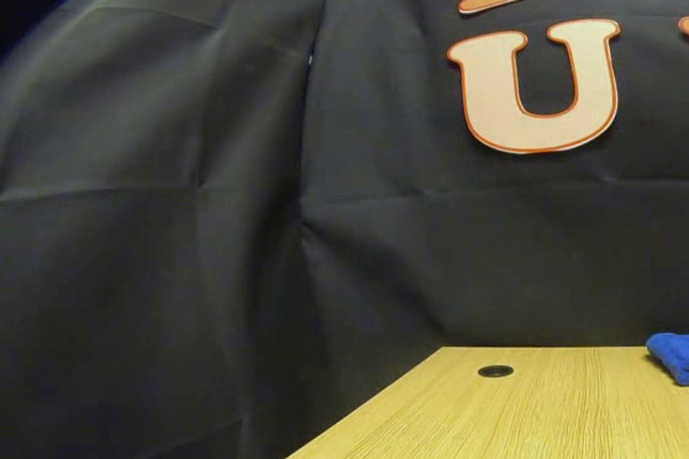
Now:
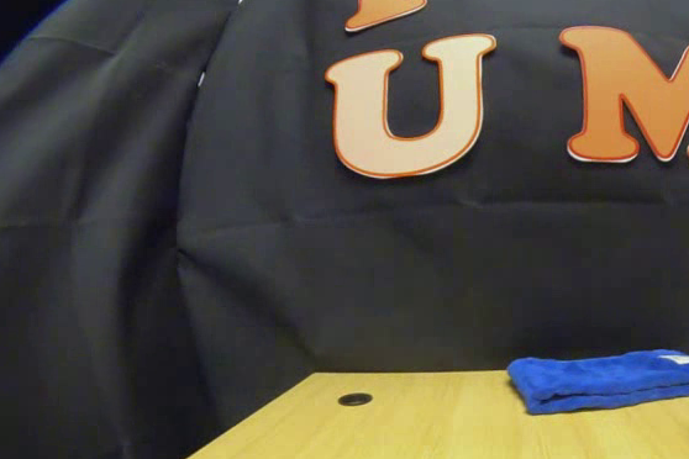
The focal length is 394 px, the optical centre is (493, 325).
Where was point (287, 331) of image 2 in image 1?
[417, 304]
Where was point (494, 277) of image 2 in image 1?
[635, 253]
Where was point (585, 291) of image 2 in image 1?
out of view
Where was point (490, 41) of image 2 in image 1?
[613, 26]
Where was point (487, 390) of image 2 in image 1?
[629, 363]
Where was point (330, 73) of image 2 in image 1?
[452, 52]
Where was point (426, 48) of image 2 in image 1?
[550, 31]
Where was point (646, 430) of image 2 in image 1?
out of view
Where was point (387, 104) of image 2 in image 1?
[517, 83]
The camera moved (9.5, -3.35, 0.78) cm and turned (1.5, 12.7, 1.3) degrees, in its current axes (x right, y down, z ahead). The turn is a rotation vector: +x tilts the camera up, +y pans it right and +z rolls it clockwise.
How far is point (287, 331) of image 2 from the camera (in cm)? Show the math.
Match in image 1: (417, 304)
Lens distortion: too large to triangulate
Depth by eye ≈ 70.3 cm
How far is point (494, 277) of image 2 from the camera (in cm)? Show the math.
Match in image 1: (635, 253)
Lens distortion: too large to triangulate
Depth by eye ≈ 68.2 cm
